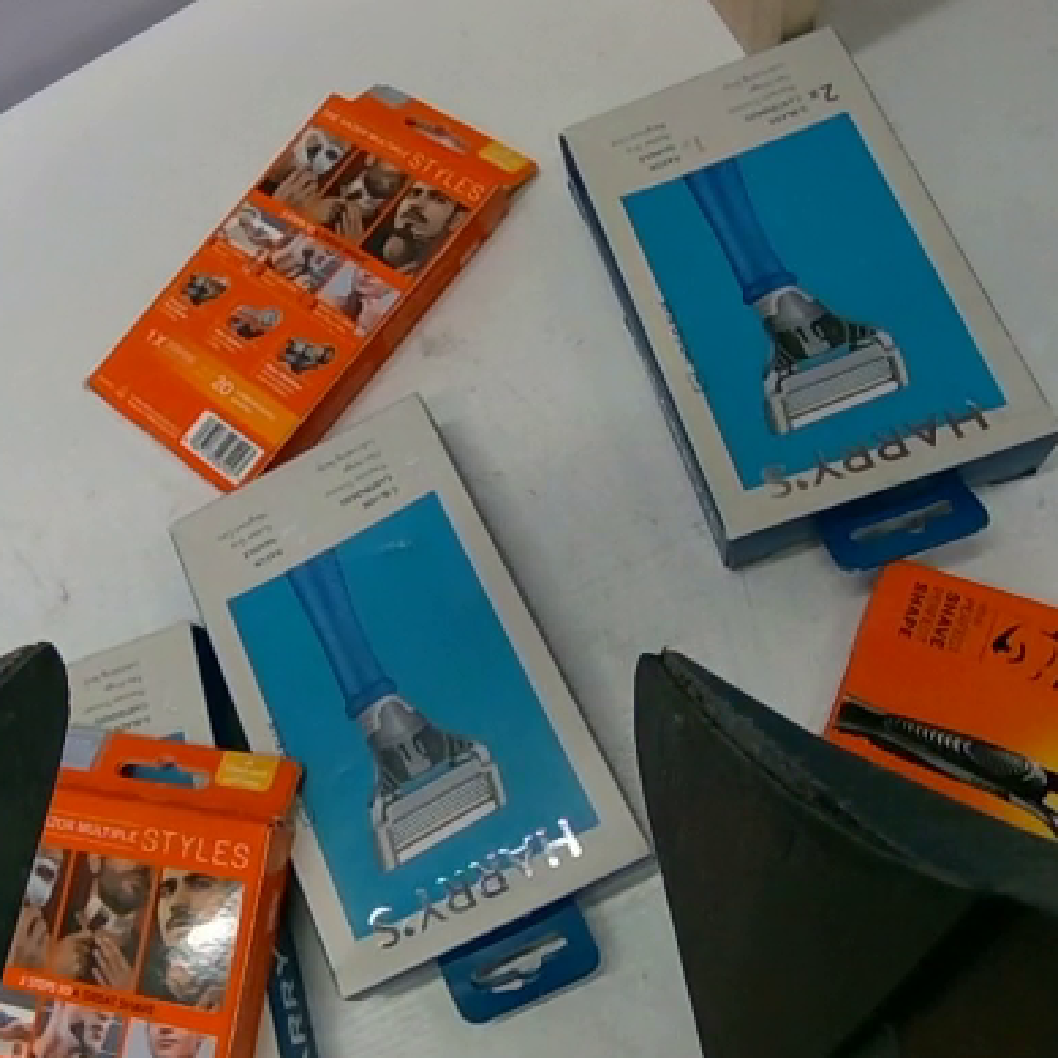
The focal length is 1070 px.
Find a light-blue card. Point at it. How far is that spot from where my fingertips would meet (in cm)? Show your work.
Where the fingertips would meet: pixel (352, 668), depth ~ 14.9 cm
Light-blue card: pixel (409, 684), depth ~ 37.7 cm
Forward = object depth - fingertip depth = 37.7 - 14.9 = 22.8 cm
Right of the fingertips ~ 1.2 cm
Down from the fingertips ~ 3.1 cm
Straight-line distance = sqrt(forward**2 + right**2 + down**2) = sqrt(22.8**2 + 1.2**2 + 3.1**2) = 23.0 cm
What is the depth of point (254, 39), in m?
0.540
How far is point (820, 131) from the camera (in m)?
0.401
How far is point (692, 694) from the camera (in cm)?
12.4
